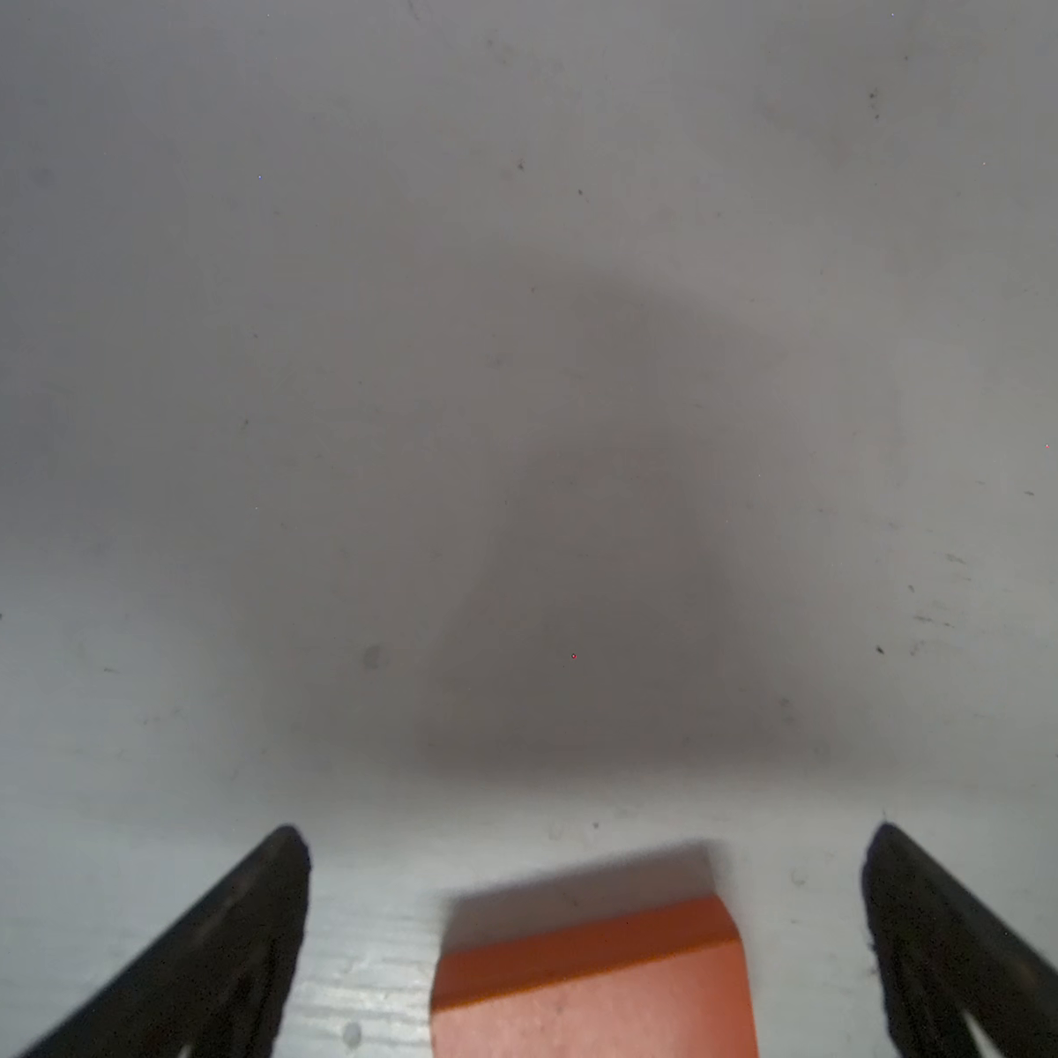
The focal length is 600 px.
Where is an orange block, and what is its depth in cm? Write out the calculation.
Location: (594, 989)
Edge pixels: (435, 976), (748, 976)
Size in the image = 748 - 435 = 313 px
Real size ≈ 6.0 cm
Distance = focal length × real size / size in the image = 600 × 6.0 / 313 = 11.5 cm
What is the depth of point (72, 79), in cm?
12.4
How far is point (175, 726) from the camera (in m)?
0.117
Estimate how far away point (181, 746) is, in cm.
11.7
